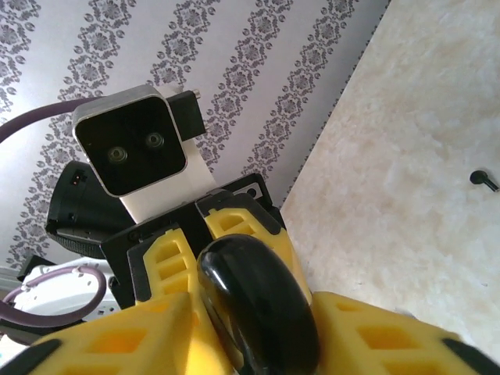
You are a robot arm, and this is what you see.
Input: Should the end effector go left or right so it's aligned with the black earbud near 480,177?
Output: right
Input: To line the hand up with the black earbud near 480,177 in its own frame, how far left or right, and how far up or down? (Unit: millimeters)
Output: right 255; down 61
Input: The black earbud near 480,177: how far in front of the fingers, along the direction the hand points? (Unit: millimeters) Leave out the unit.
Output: 240
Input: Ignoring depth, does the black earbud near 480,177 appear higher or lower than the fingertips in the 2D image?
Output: higher
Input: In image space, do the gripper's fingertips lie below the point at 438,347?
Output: no
